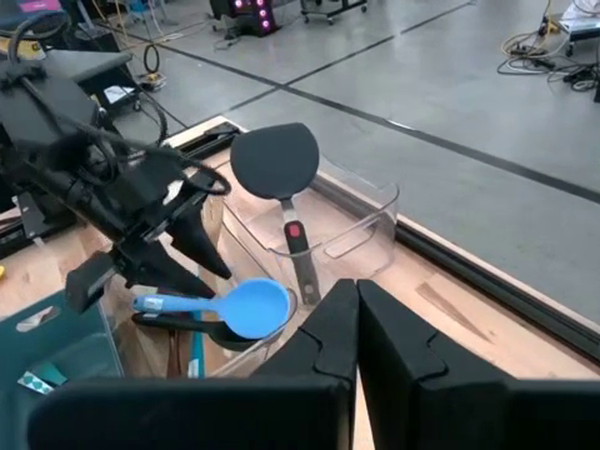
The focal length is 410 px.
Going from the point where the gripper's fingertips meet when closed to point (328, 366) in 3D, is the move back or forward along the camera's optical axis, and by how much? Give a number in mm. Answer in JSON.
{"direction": "back", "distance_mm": 49}

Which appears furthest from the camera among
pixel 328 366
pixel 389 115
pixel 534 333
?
pixel 389 115

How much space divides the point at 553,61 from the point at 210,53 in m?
3.49

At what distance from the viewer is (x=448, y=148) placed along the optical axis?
227.6cm

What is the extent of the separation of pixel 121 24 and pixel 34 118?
635.8cm

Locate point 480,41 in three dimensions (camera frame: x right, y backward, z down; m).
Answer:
(1.575, -3.447, -1.596)

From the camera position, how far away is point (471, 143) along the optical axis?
226.1 cm

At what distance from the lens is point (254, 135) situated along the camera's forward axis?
60.0cm

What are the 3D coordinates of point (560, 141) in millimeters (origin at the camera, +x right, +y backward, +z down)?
(1404, -2109, -448)

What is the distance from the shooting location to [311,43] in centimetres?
429.5

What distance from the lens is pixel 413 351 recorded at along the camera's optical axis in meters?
0.06

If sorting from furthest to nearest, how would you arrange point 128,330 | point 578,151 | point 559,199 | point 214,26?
point 214,26 > point 578,151 > point 559,199 > point 128,330

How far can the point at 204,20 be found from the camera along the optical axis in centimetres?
580.5

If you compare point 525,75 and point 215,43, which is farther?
point 215,43

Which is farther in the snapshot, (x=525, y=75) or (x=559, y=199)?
(x=525, y=75)

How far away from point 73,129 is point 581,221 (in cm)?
189.3

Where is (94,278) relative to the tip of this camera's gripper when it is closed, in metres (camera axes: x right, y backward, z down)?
(-0.176, -0.215, 0.023)

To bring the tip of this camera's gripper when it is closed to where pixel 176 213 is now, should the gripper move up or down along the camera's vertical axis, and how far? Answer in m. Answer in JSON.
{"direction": "up", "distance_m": 0.030}

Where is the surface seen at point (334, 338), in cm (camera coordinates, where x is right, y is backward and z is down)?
(0.6, -6.9, 1.9)

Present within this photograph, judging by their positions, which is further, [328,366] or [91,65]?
[91,65]

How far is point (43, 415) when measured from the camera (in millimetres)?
35

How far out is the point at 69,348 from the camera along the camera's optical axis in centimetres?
50.7

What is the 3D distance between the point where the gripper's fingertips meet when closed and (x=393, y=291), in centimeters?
39.9

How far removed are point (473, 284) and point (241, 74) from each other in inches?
152.82

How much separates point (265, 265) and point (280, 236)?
2.39 inches

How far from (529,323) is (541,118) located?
2.37 m

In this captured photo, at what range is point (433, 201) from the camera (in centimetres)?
193.7
